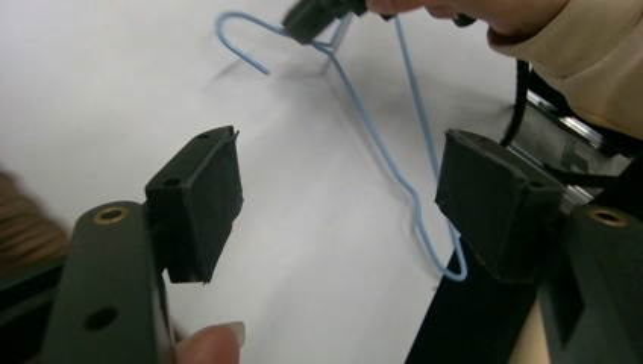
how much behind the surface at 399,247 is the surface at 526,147 97.4cm
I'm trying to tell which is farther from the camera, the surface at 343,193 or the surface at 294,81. the surface at 294,81
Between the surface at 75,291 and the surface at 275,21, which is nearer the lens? the surface at 75,291
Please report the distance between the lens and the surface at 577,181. 117.5cm
